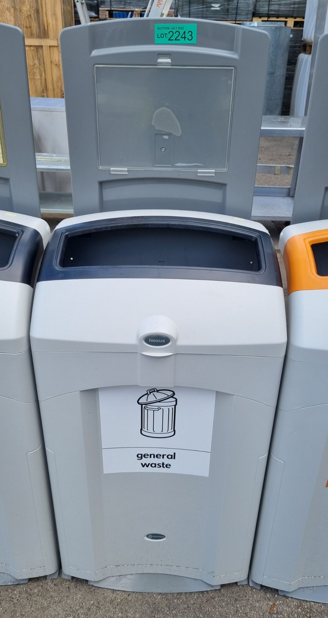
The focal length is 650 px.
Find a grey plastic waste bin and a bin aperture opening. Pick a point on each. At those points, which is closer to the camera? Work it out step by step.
Grey plastic waste bin: at (182, 380), depth ≈ 130.2 cm
Bin aperture opening: at (161, 249), depth ≈ 151.5 cm
Compare the depths: 130.2 < 151.5
Closer to the camera: grey plastic waste bin
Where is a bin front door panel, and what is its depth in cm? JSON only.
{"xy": [156, 492], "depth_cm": 147.6}
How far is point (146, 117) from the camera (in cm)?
141.2
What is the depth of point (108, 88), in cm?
137.7
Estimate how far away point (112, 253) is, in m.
1.510
